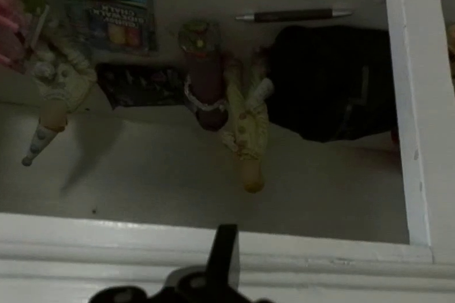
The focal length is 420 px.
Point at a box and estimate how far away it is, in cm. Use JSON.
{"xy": [108, 3], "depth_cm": 44.1}
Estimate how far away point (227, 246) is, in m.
0.136
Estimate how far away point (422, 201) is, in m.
0.337
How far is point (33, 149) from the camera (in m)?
0.522
